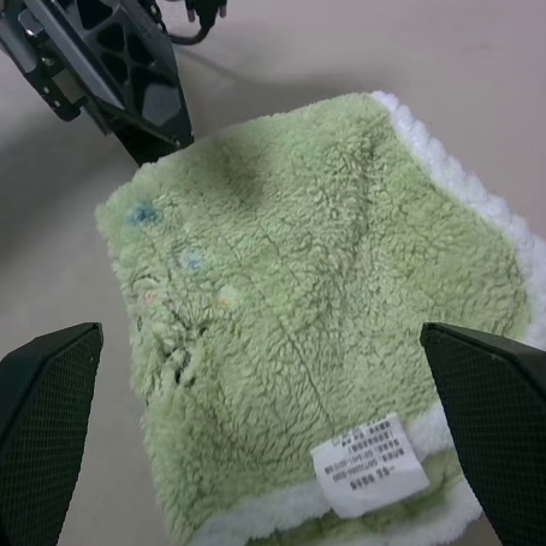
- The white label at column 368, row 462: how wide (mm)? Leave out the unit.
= 23
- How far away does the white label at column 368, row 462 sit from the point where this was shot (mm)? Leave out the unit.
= 113
